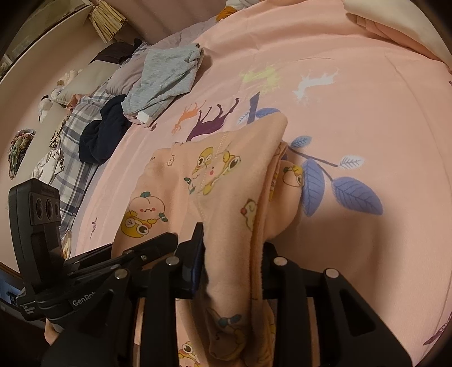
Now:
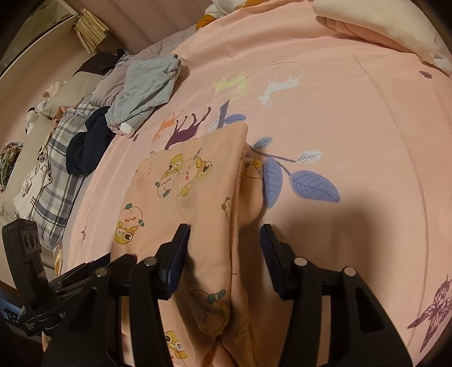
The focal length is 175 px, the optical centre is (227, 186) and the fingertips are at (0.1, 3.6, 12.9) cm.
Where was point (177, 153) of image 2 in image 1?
[207, 146]
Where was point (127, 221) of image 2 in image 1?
[143, 211]
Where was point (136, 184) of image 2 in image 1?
[154, 173]
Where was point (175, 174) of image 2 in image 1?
[202, 169]
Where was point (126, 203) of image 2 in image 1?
[142, 191]
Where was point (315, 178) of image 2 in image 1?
[358, 187]
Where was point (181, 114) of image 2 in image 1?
[204, 105]
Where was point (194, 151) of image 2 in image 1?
[225, 144]
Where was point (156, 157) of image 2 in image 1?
[180, 148]
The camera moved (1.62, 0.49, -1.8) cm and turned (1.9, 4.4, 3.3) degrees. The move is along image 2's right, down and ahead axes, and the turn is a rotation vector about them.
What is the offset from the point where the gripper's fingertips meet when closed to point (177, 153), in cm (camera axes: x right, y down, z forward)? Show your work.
In image 1: (207, 146)
Lens distortion: too large to triangulate
Estimated depth ≈ 16.4 cm
Right of the camera ≈ -4.9 cm
Down from the camera ≈ -3.2 cm
Offset = (right, down, depth) - fingertips = (-4.9, -3.2, 16.4) - (0.1, 3.6, 12.9) = (-5.0, -6.8, 3.5) cm
Is that point where the fingertips would close? no
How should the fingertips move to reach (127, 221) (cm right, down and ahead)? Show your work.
In image 1: (143, 211)
Lens distortion: too large to triangulate
Estimated depth ≈ 16.4 cm
Right of the camera ≈ -10.8 cm
Down from the camera ≈ 3.8 cm
Offset = (right, down, depth) - fingertips = (-10.8, 3.8, 16.4) - (0.1, 3.6, 12.9) = (-10.9, 0.2, 3.5) cm
Is that point where the fingertips would close? no
